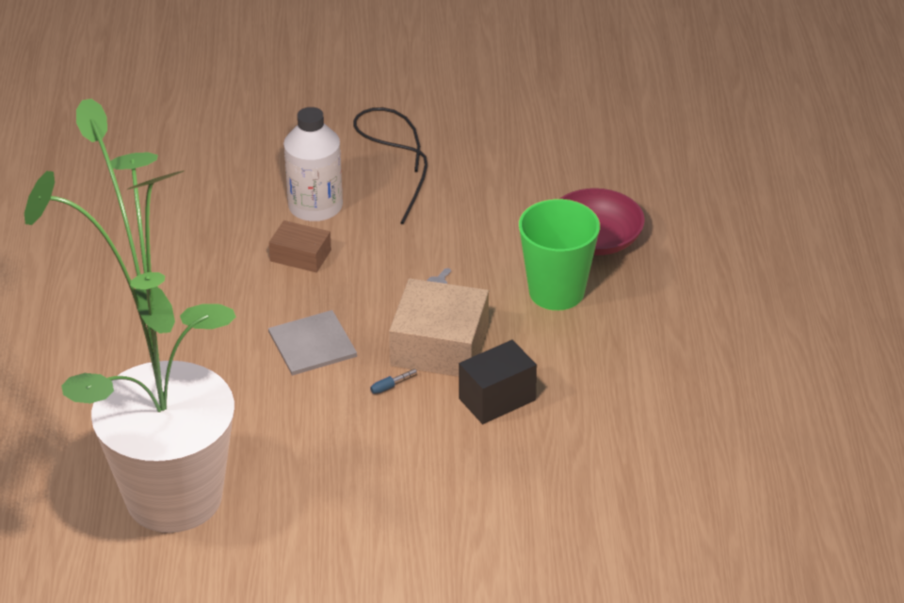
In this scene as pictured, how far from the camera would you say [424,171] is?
256.5cm

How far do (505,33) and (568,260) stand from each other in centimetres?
55.2

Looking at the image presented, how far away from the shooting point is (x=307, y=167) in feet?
8.042

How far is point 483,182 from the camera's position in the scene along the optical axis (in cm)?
255.6

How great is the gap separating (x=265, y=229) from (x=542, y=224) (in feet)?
1.092

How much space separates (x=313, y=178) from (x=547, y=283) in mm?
307

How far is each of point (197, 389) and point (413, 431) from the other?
252mm

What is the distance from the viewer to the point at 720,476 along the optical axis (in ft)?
7.214

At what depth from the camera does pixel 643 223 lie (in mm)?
2452

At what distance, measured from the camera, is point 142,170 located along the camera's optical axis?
2.576m

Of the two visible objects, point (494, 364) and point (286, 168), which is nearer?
point (494, 364)

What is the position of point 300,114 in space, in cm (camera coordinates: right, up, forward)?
(-17.1, 21.1, 244.1)

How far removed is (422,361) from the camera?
7.564ft

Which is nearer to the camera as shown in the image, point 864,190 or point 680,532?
point 680,532

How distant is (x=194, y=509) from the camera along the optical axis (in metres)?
2.124

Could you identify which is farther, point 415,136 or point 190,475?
point 415,136

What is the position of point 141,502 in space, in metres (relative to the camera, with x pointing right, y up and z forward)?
(-0.303, -0.196, 2.111)
